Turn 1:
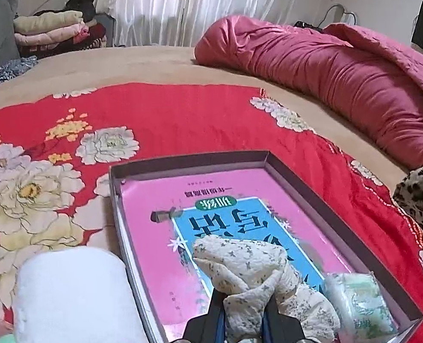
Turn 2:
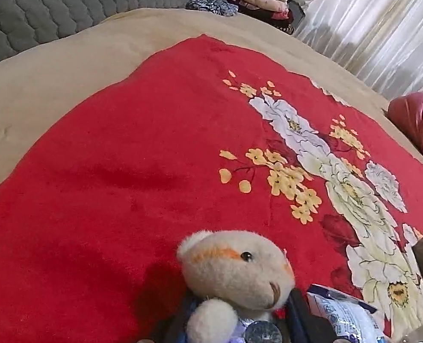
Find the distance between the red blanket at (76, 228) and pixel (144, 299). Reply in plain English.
The 3D distance between the red blanket at (76, 228) and pixel (144, 299) comes to 0.060 m.
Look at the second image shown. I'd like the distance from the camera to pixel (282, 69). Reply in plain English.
Pixel (282, 69) has a depth from the camera of 0.567 m.
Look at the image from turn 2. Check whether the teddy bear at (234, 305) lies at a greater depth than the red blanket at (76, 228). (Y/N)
N
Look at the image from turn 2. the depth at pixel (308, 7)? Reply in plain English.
Along the camera's viewing axis, pixel (308, 7) is 2.125 m out.
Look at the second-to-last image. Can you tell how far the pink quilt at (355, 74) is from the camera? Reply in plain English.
The z-distance from the camera to the pink quilt at (355, 74) is 0.668 m.
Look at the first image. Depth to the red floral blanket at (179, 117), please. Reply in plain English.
Measured from the camera, the red floral blanket at (179, 117) is 0.525 m away.
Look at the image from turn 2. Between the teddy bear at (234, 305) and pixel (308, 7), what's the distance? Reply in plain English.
The estimated distance from pixel (308, 7) to the teddy bear at (234, 305) is 2.824 m.
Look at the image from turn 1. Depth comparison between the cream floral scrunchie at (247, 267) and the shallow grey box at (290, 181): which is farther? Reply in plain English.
In terms of distance to the camera, between the cream floral scrunchie at (247, 267) and the shallow grey box at (290, 181) the larger belongs to the shallow grey box.
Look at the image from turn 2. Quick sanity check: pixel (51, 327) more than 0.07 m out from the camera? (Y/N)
Y
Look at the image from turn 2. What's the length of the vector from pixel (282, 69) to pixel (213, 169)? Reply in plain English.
Pixel (282, 69) and pixel (213, 169) sit about 0.444 m from each other.
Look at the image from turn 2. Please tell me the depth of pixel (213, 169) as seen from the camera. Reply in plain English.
Looking through the camera, pixel (213, 169) is about 0.227 m away.
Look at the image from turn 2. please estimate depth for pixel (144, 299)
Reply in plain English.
The range from the camera to pixel (144, 299) is 0.126 m.
